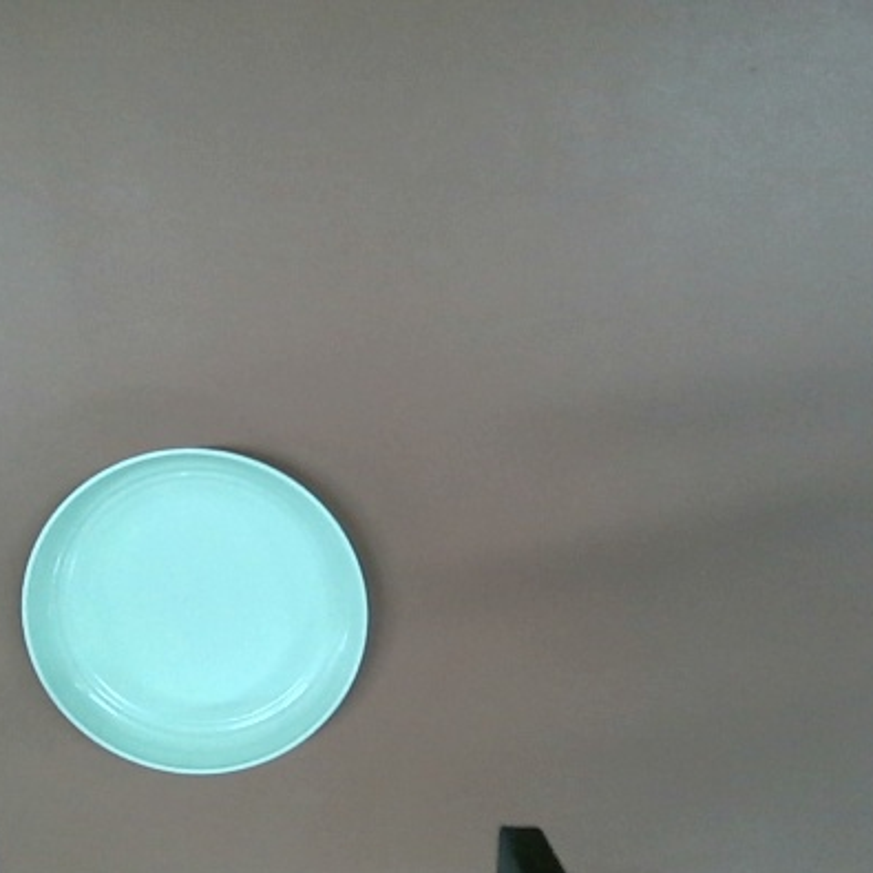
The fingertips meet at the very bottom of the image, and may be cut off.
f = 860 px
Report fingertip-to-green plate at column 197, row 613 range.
35 cm
